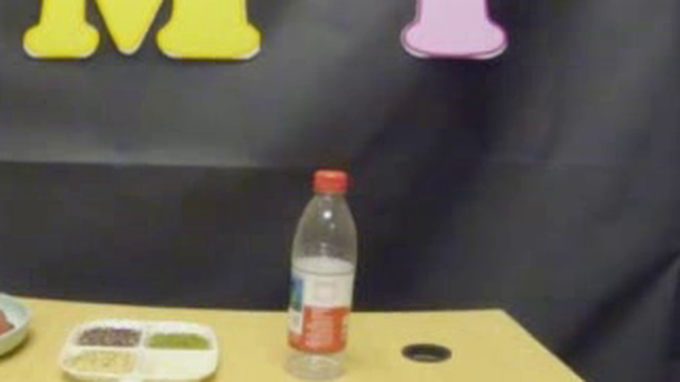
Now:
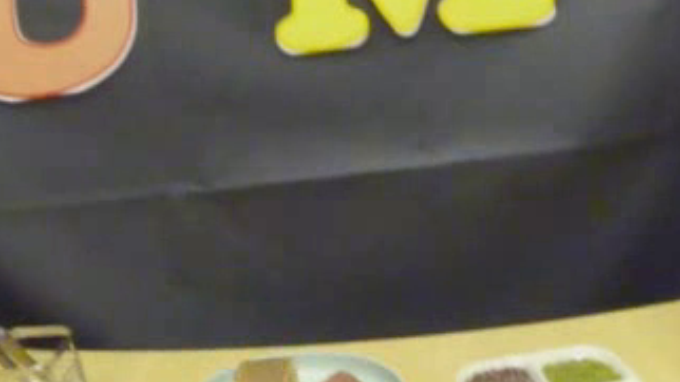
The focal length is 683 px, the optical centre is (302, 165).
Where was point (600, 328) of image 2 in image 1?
[233, 318]
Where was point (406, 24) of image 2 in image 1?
[128, 43]
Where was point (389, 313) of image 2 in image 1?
[76, 284]
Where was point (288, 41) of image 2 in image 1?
[32, 45]
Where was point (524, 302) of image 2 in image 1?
[191, 295]
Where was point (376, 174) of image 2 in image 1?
[75, 164]
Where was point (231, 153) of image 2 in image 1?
out of view
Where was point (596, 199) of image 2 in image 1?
[265, 212]
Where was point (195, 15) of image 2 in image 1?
out of view
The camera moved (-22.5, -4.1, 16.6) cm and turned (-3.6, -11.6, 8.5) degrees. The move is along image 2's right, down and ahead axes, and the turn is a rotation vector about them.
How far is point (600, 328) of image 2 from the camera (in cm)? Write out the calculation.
In image 1: (233, 318)
Lens distortion: too large to triangulate
Estimated depth ≈ 69.3 cm
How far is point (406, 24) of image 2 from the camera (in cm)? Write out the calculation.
In image 1: (128, 43)
Lens distortion: too large to triangulate
Estimated depth ≈ 81.8 cm
